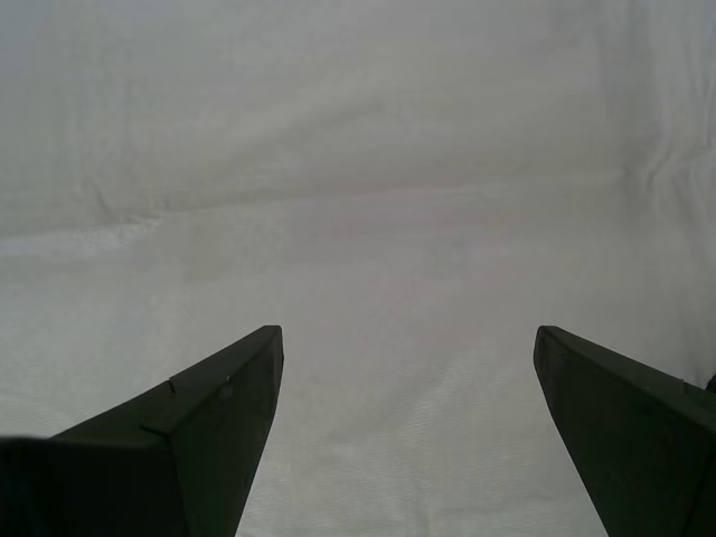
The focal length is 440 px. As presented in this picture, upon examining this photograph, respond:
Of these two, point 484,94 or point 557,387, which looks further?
point 484,94

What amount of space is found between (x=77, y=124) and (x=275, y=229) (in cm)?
13.4

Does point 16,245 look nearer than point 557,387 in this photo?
No

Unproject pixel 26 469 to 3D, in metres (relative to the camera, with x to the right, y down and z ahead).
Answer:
(-0.027, 0.016, 0.035)

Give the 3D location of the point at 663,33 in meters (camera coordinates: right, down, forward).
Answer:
(0.194, -0.151, 0.276)

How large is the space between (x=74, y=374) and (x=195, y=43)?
0.204 meters

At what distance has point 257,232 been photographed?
9.63 inches

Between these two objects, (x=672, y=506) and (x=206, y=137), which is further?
(x=206, y=137)

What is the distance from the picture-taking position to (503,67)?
26.9 cm

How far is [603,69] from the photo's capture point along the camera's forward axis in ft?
0.890

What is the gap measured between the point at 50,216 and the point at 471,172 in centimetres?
24.1

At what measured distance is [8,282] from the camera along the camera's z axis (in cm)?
23.5

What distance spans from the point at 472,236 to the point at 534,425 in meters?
0.107

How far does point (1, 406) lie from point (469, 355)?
0.246 meters

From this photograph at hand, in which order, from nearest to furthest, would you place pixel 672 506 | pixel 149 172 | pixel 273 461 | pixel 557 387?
1. pixel 672 506
2. pixel 557 387
3. pixel 273 461
4. pixel 149 172

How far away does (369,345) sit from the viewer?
0.235 metres

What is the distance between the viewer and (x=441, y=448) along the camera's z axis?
0.743 feet

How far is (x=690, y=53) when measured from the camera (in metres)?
0.274

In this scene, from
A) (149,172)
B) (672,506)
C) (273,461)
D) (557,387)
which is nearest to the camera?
(672,506)

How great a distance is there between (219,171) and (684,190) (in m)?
0.275

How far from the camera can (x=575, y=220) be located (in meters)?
0.253

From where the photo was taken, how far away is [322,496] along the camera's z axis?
22.0 cm

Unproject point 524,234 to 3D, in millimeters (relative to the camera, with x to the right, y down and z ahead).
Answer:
(95, -20, 251)
